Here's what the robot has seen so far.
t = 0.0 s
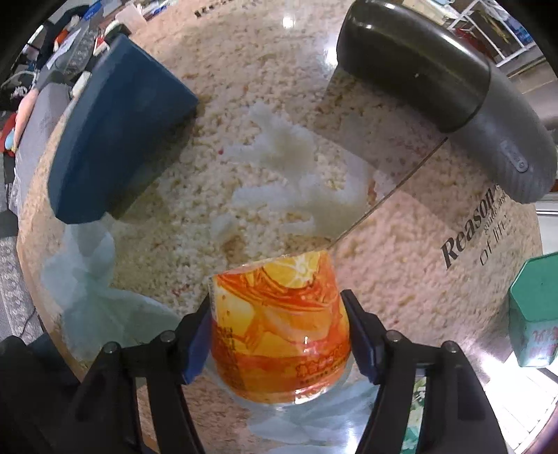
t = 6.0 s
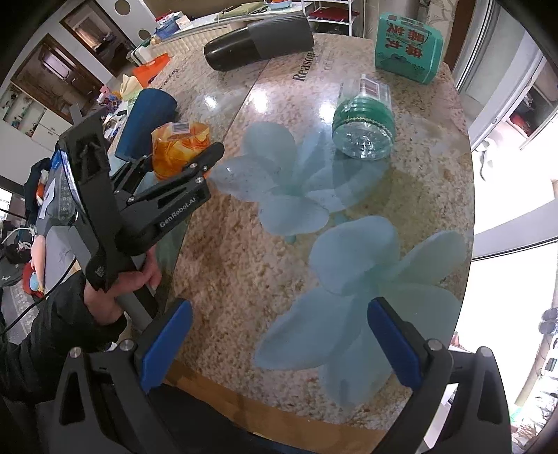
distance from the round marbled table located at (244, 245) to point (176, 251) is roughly 0.089 metres
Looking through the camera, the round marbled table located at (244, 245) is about 0.218 metres away.
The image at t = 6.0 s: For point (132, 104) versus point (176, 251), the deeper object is point (132, 104).
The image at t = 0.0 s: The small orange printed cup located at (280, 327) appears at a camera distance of 0.066 metres.
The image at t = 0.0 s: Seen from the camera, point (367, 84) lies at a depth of 0.115 metres.
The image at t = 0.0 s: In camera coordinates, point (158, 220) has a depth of 0.128 metres.
